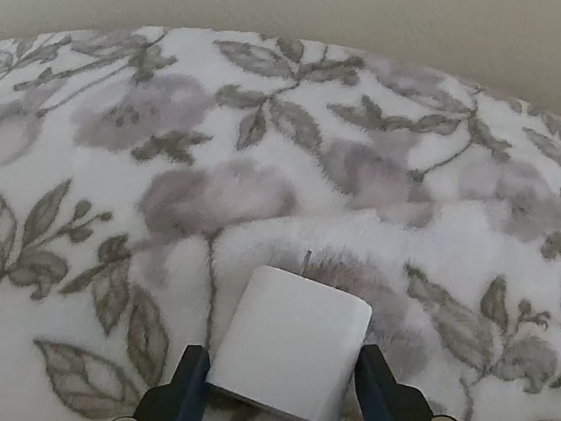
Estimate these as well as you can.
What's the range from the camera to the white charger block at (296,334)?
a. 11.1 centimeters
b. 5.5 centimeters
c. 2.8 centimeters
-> a
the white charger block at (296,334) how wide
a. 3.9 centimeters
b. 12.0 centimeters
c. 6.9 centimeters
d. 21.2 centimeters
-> a
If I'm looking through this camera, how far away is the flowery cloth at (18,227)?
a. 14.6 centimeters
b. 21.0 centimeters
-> a
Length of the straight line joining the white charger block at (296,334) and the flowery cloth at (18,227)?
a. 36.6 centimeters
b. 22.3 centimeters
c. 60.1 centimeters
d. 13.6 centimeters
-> d
